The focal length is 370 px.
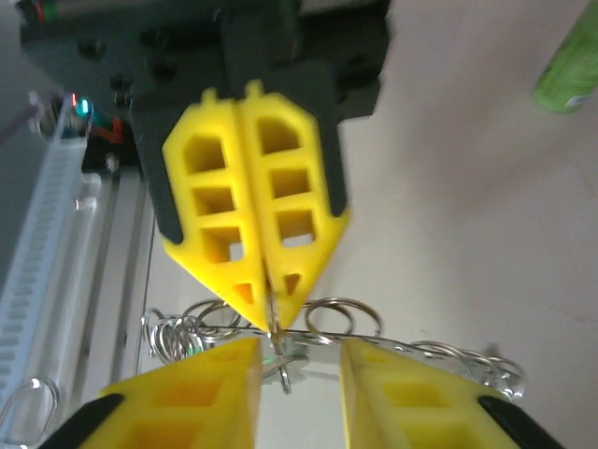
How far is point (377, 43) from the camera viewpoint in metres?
0.12

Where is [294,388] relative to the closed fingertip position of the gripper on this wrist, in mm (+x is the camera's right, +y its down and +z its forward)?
(-3, 89, 179)

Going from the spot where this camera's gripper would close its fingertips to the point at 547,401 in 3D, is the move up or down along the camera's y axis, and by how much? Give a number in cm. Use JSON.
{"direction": "down", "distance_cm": 9.2}

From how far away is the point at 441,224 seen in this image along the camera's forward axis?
0.33 meters

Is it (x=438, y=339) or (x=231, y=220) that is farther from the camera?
(x=438, y=339)

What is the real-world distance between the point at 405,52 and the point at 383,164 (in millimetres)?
173

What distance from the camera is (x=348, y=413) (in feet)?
0.28

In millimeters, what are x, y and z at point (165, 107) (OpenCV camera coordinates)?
(-33, -30, 93)

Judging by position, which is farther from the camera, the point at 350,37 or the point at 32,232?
the point at 32,232

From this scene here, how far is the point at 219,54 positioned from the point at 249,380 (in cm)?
8.1

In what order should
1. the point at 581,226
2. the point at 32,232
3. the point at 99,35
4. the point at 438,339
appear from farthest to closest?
the point at 32,232
the point at 581,226
the point at 438,339
the point at 99,35

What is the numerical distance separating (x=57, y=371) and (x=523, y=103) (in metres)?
0.51

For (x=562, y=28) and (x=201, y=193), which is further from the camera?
(x=562, y=28)

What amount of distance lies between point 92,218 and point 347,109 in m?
0.31

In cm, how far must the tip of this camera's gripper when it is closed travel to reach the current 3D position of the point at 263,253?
2.8

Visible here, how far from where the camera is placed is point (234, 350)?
0.08 meters

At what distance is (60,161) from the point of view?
39.2 cm

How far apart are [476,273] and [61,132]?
45.5 centimetres

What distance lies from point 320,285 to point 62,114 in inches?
14.38

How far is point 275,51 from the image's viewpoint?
9.3 cm

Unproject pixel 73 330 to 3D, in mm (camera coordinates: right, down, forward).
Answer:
(-187, 88, 303)

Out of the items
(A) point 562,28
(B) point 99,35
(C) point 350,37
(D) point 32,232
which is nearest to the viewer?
(B) point 99,35

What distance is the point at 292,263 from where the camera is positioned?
97 mm

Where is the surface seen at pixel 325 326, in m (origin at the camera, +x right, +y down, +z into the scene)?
(0.023, 0.082, 0.293)

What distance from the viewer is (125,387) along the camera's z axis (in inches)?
2.62

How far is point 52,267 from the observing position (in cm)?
33.2

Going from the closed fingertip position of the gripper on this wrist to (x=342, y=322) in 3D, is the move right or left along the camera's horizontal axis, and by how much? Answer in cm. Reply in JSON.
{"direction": "right", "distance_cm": 3.5}
